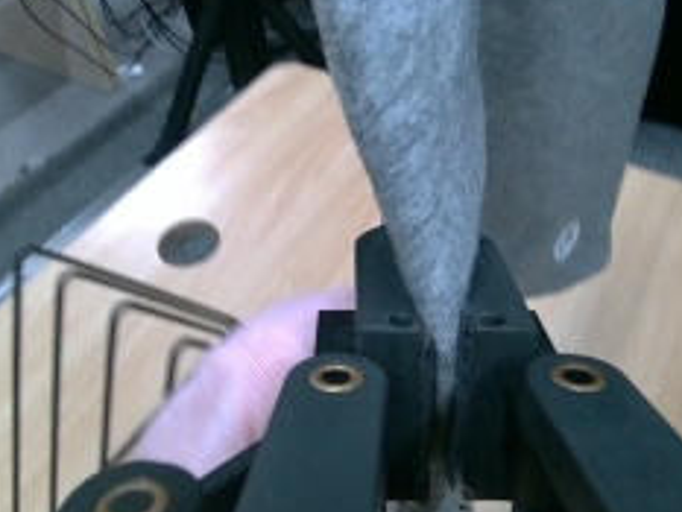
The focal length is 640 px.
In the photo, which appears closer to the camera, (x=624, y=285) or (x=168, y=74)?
(x=624, y=285)

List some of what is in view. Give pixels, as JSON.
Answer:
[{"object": "fabric", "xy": [466, 109]}]

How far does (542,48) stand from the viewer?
132mm

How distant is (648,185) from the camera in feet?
1.705

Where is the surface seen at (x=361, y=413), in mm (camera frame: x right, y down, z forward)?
(2, 16, 65)

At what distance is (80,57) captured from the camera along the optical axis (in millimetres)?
1609

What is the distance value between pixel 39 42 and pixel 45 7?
0.668 ft

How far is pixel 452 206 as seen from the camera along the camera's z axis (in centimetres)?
7.9

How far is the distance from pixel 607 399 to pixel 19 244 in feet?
4.677

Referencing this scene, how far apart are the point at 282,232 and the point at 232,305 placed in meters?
0.077

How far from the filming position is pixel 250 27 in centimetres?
148.4

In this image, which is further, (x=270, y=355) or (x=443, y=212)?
(x=270, y=355)

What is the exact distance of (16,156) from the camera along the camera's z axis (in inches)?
58.76

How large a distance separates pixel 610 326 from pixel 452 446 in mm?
390

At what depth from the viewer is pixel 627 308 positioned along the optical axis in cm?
44.3

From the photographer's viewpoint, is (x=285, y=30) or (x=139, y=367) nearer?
(x=139, y=367)

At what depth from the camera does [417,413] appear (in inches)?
3.13

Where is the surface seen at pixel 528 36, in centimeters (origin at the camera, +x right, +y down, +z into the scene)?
(3.9, -4.6, 13.1)
